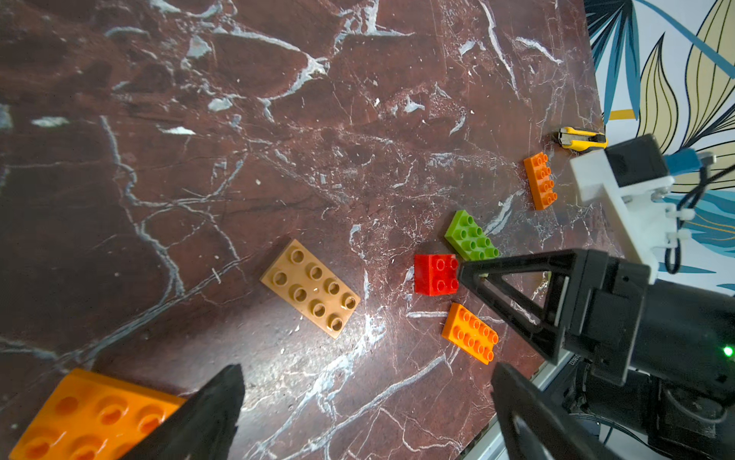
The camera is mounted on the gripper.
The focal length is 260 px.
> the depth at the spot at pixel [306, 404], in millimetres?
173 mm
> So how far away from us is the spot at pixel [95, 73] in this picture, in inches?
5.1 in
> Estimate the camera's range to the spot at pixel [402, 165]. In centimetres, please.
22.7 cm
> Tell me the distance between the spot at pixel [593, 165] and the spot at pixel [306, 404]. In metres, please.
0.254 m
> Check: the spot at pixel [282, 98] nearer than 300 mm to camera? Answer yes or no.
yes
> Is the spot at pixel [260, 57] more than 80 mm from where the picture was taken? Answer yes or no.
yes
